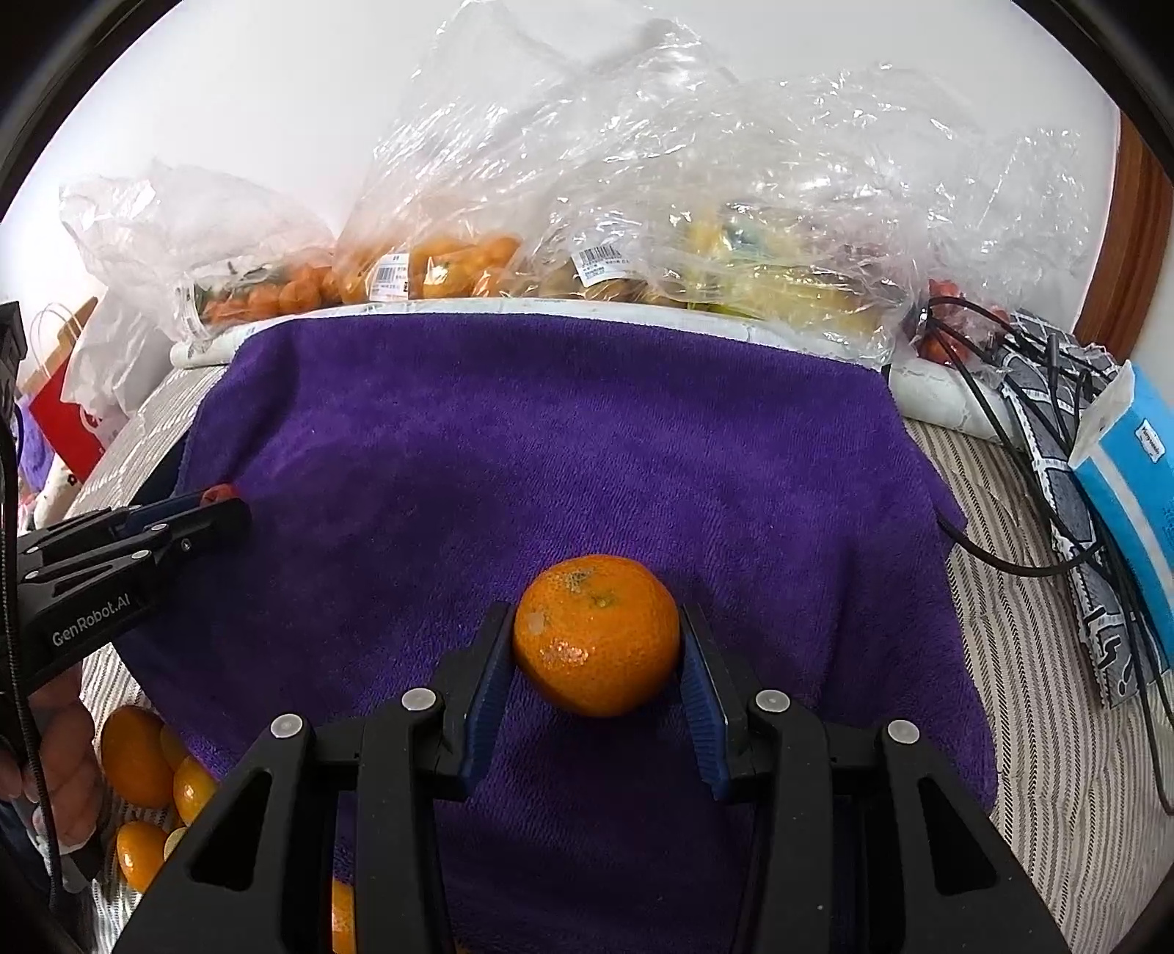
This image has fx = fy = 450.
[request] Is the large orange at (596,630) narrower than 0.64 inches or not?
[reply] no
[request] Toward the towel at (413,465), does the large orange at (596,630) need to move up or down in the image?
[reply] up
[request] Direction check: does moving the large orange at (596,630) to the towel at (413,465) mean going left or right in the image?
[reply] left
